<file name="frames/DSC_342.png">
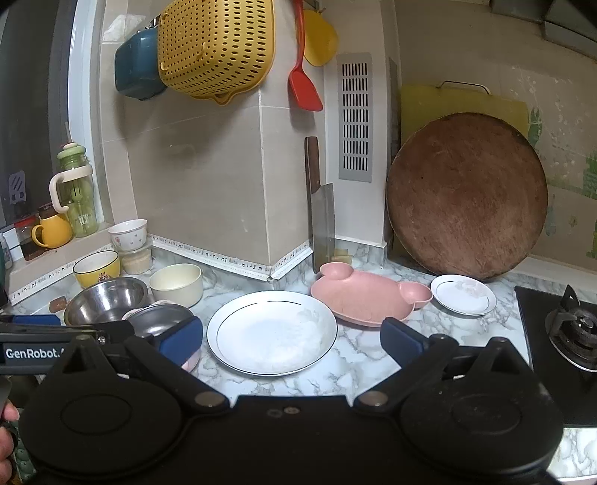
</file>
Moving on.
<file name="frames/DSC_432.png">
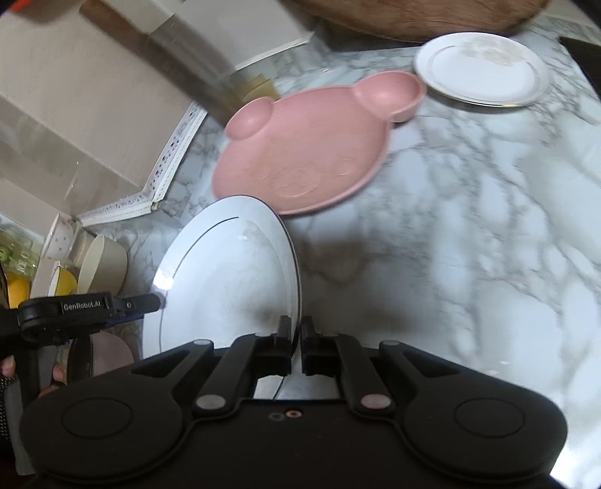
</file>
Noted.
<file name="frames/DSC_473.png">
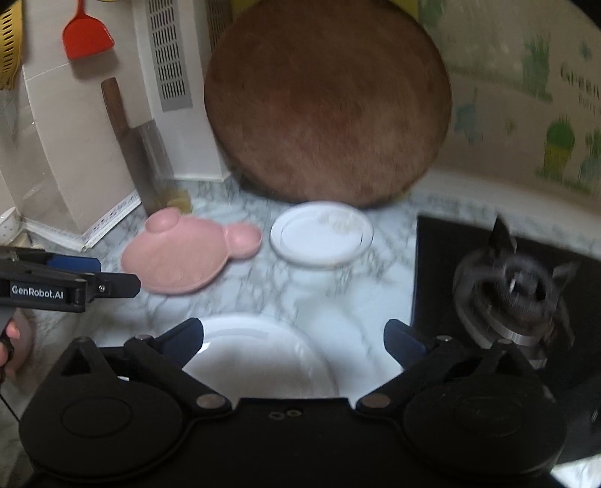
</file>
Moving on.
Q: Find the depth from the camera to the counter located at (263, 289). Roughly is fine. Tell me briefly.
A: 14 inches, roughly.
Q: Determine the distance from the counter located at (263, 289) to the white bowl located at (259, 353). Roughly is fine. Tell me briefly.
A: Around 4 inches, point to point.
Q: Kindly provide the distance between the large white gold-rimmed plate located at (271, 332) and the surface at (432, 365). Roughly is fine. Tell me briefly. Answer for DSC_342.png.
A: Best guess: 15 inches.
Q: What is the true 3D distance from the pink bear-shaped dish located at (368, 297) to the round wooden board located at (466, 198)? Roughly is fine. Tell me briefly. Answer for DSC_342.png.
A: Roughly 12 inches.
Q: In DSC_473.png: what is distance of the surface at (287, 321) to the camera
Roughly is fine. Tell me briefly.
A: Close to 13 inches.
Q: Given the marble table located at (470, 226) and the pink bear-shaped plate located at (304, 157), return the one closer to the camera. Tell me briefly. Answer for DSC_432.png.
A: I'd say the marble table.
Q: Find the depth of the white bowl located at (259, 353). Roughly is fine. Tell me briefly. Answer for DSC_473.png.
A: It's roughly 11 inches from the lens.
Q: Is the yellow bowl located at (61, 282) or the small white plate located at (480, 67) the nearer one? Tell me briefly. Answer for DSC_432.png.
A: The small white plate, it seems.
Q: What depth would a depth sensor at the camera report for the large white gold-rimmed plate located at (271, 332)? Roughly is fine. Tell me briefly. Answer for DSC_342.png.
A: Approximately 17 inches.
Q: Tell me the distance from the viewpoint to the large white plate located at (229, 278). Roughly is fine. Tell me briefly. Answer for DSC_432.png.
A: Around 8 inches.
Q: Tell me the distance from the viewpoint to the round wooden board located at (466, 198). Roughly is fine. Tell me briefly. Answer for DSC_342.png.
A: Approximately 19 inches.
